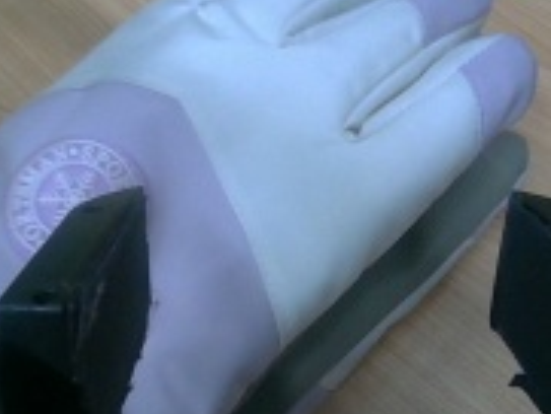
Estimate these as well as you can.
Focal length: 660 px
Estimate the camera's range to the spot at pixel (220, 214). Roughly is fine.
Around 14 centimeters.
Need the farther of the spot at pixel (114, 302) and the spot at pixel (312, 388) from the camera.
The more distant is the spot at pixel (312, 388).
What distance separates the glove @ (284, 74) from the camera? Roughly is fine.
I'd estimate 16 centimeters.
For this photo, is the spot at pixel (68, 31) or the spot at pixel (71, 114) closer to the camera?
The spot at pixel (71, 114) is the nearer one.
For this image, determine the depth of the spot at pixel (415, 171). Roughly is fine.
Estimated at 15 centimeters.
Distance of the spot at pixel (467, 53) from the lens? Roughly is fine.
It's 17 centimeters away.
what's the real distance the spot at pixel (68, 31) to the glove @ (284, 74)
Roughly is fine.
15 centimeters
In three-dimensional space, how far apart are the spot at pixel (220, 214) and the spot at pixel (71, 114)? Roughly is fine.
They're about 4 centimeters apart.
